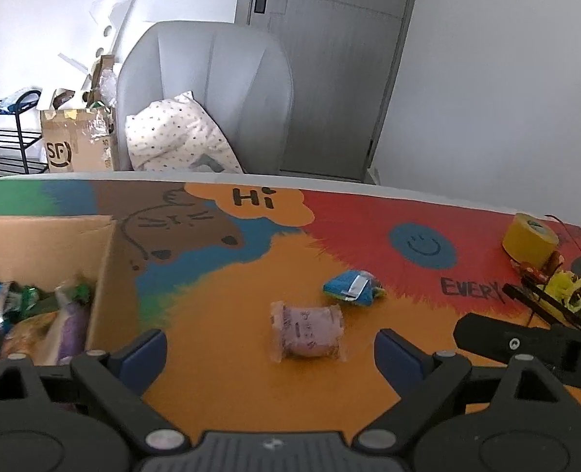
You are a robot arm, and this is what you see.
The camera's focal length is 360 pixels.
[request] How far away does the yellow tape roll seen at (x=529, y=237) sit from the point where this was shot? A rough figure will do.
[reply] Its depth is about 42 cm.
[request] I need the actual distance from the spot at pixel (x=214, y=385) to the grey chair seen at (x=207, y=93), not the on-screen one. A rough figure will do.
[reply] approx 86 cm
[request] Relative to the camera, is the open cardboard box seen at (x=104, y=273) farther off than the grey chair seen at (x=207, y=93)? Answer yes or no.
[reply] no
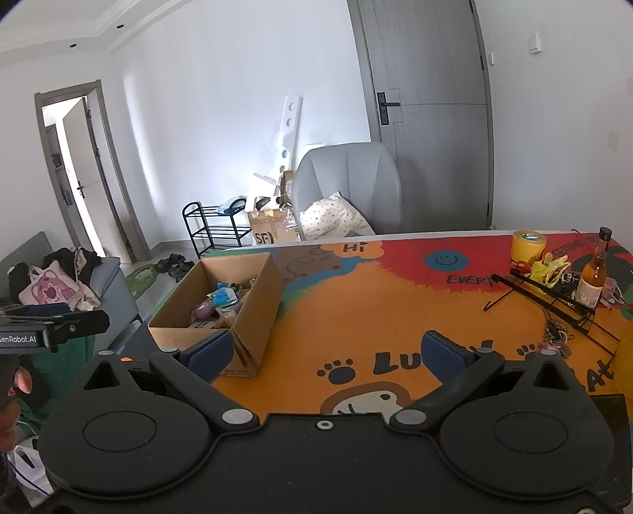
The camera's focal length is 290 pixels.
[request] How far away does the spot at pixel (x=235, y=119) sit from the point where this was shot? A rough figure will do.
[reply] Its depth is about 204 cm.
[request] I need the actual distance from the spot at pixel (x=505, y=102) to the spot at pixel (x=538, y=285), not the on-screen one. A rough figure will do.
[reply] approx 149 cm
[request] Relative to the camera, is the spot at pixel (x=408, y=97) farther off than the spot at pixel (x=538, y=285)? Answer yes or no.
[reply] yes
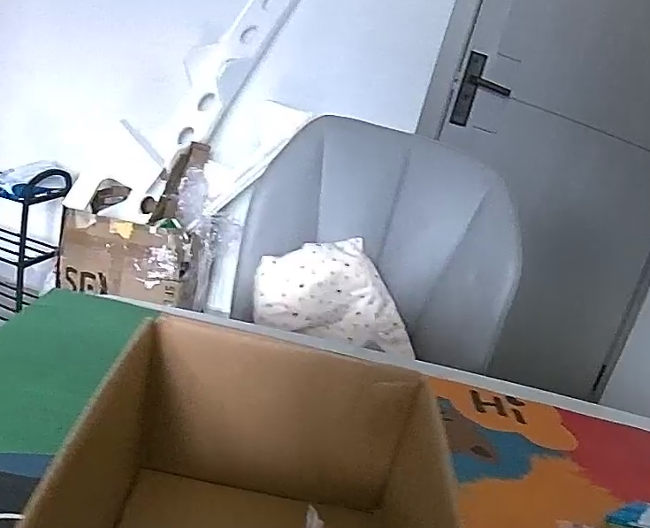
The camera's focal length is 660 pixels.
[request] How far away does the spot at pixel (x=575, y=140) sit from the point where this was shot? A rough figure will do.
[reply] Its depth is about 192 cm.
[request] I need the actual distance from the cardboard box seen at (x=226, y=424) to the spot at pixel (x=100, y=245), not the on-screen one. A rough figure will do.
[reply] approx 158 cm
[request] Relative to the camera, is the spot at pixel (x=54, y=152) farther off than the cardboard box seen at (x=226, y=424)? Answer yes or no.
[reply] yes
